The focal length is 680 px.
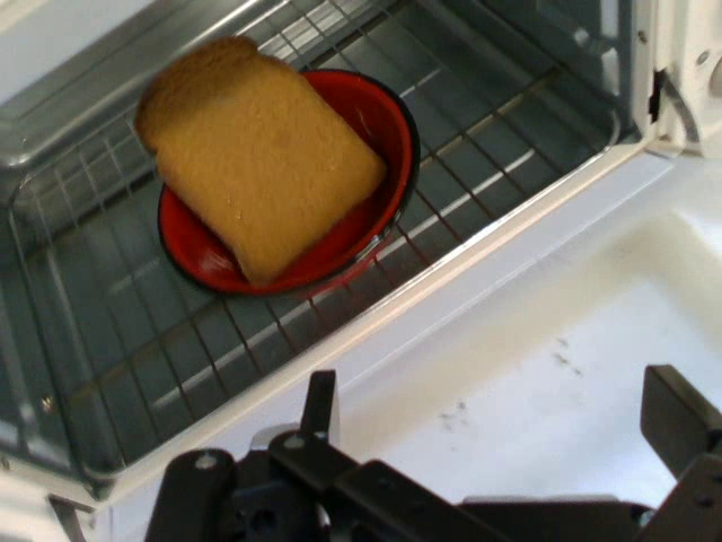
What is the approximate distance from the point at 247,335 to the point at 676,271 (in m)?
0.266

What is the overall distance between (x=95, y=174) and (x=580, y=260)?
374 millimetres

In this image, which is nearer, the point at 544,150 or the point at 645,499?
the point at 645,499

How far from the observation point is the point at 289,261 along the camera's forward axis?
15.60 inches

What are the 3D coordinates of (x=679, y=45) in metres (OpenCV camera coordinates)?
(0.155, -0.110, 0.337)

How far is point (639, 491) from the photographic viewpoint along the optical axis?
0.356m

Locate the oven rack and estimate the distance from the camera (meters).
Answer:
(137, 350), 0.465 meters

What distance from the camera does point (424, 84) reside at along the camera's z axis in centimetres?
50.5

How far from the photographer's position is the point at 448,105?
488 mm

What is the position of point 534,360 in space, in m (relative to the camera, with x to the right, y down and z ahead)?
(0.102, 0.054, 0.404)

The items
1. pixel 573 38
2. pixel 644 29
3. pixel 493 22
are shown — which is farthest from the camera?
pixel 493 22

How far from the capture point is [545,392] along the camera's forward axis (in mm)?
394

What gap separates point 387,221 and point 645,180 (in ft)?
0.532

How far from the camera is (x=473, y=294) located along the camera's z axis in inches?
15.69

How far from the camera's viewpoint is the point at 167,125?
0.397 m

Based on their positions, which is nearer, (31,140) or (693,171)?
(693,171)

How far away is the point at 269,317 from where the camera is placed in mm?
450

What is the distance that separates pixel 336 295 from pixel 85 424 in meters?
0.178

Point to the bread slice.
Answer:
[260,153]
